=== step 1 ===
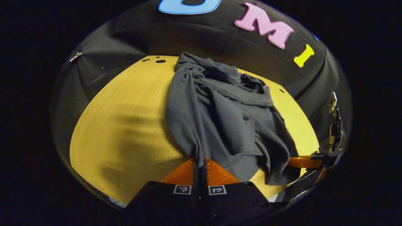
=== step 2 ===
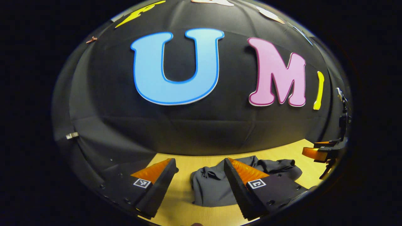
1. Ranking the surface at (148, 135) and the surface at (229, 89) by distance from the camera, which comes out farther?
In terms of distance to the camera, between the surface at (148, 135) and the surface at (229, 89) the larger belongs to the surface at (148, 135).
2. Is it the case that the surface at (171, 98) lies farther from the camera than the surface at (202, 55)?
yes
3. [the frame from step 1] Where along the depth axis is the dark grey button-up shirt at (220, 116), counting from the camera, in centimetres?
The z-distance from the camera to the dark grey button-up shirt at (220, 116) is 19.4 cm.
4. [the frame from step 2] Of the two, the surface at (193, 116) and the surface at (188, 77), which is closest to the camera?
Measured from the camera, the closer of the surface at (193, 116) and the surface at (188, 77) is the surface at (188, 77).
